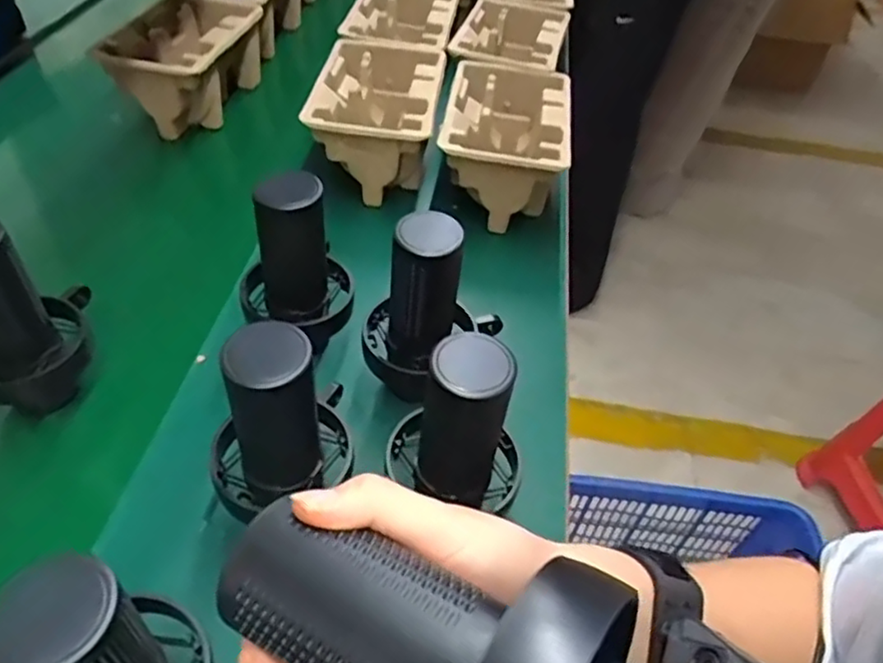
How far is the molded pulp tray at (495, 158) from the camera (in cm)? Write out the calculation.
Edges: (501, 63), (501, 234)
Actual size ≈ 21.2 cm
Size in the image = 234 − 63 = 171 px
Focal length ≈ 650 px
Depth = focal length × actual size ÷ size in the image = 650 × 21.2 ÷ 171 = 80.6 cm
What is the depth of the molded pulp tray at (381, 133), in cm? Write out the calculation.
Edges: (371, 40), (372, 207)
Actual size ≈ 21.1 cm
Size in the image = √((372 − 371)² + (207 − 40)²) = 167 px
Depth = focal length × actual size ÷ size in the image = 650 × 21.1 ÷ 167 = 82.1 cm
